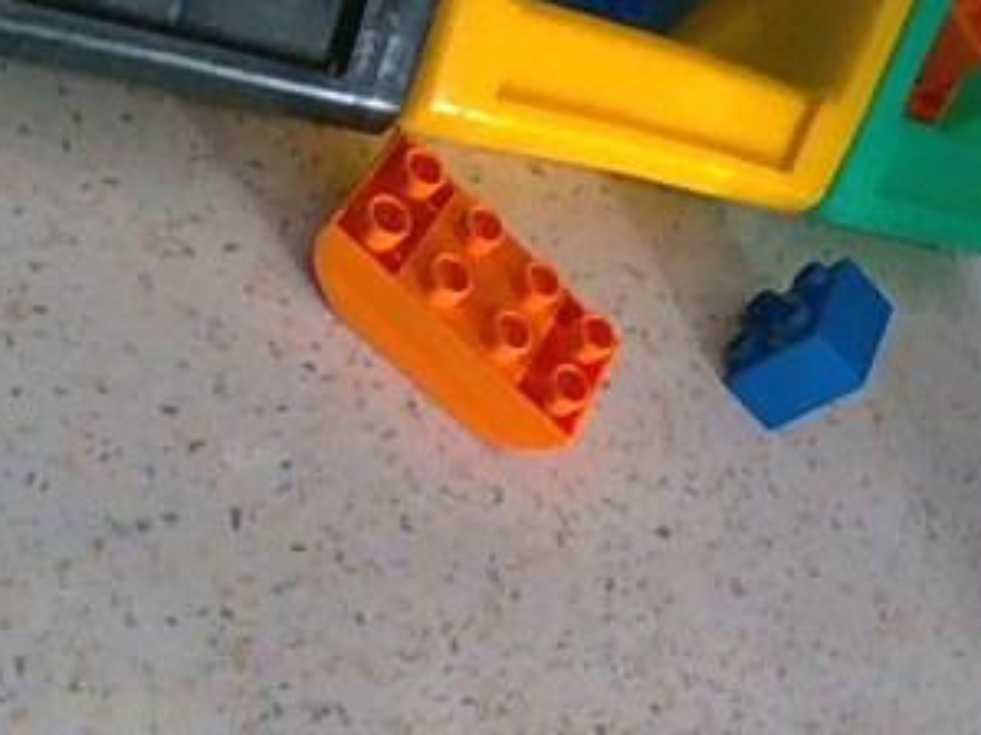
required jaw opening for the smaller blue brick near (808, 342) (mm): 31
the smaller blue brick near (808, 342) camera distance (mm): 300
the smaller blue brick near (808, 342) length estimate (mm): 43
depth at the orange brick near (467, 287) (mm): 244
